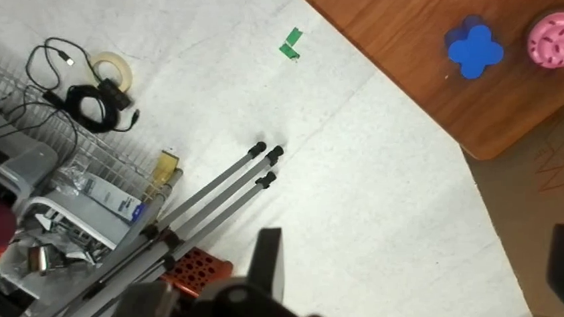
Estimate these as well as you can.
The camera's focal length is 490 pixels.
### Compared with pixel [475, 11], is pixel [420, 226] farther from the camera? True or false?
true

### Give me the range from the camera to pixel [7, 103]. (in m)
1.43 m

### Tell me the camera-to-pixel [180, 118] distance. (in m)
1.36 m

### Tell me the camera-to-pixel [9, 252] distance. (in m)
1.31 m

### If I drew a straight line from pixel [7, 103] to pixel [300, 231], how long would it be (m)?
0.88 m

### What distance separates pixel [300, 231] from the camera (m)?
1.47 m

